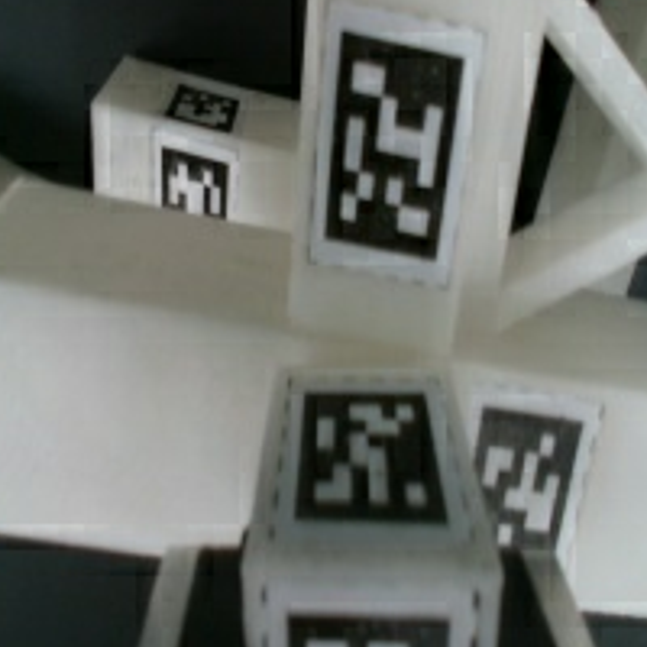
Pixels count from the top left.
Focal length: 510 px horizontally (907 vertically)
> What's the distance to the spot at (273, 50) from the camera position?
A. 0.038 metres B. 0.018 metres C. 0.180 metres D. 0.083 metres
C.
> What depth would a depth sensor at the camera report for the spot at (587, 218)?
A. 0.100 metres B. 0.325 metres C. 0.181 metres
A.
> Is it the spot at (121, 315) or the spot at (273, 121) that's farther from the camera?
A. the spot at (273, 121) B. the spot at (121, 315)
A.
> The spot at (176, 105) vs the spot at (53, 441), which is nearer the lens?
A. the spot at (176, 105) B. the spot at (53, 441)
B.
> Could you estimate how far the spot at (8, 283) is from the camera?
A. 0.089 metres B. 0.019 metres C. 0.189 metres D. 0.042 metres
A.
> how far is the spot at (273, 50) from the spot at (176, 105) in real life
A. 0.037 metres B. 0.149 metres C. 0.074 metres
A.
